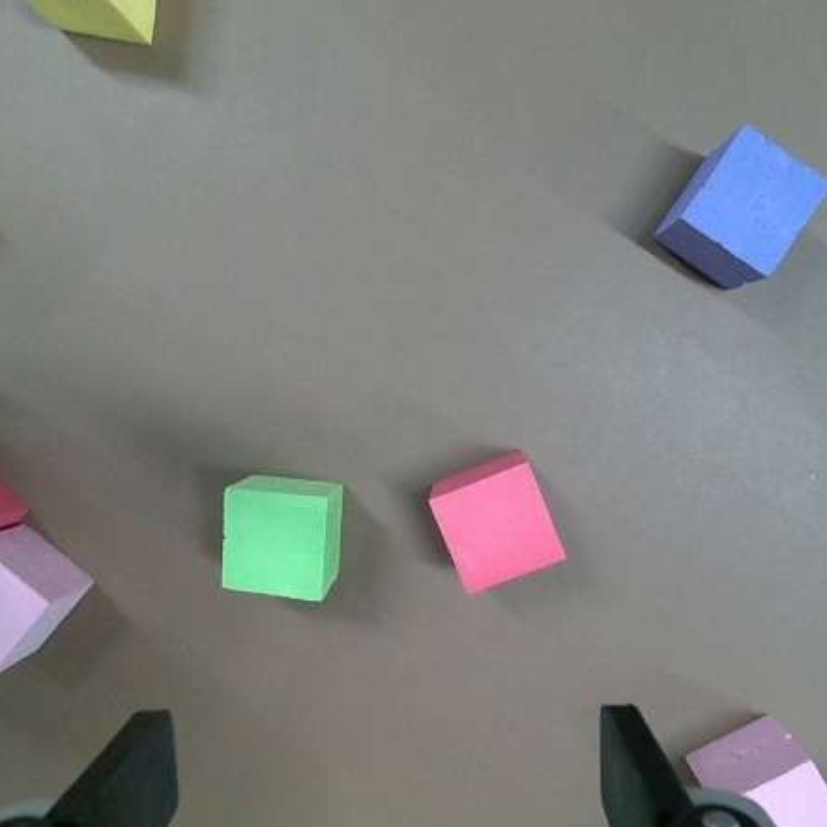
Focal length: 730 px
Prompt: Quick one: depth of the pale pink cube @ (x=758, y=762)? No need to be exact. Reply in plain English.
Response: It's about 43 centimeters away.

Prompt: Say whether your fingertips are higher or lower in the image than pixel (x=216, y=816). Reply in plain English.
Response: In the image, the fingertips appear higher than pixel (x=216, y=816).

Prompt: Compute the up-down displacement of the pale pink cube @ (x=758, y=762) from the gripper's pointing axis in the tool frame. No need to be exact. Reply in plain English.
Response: Around 16 centimeters down, I think.

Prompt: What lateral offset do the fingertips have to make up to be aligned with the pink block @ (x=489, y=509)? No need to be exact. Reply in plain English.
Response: Looks like 4 centimeters to the right.

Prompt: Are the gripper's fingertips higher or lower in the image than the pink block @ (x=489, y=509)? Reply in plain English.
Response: The gripper's fingertips are lower in the image.

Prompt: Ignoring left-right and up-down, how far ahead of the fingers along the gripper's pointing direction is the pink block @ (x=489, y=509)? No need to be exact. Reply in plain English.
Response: Approximately 24 centimeters.

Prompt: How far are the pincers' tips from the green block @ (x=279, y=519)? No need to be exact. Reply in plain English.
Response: The gap is 26 centimeters.

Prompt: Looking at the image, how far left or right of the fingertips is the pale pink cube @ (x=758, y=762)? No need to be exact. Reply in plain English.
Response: 21 centimeters to the right or so.

